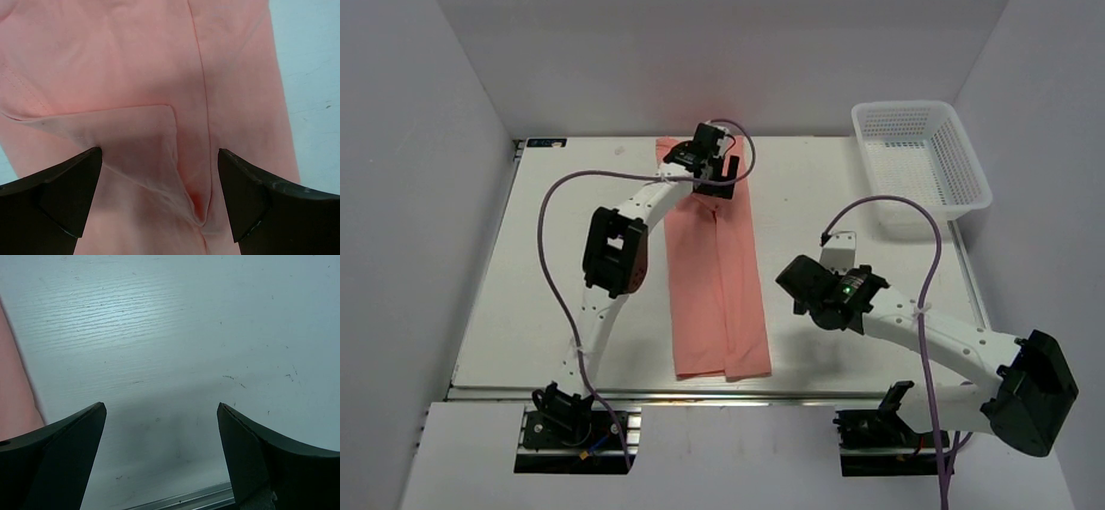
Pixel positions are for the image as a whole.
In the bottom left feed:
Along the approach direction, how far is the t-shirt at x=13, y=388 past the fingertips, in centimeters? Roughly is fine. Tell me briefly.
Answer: 5 cm or so.
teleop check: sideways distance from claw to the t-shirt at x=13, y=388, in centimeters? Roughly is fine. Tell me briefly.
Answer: That's 16 cm to the left.
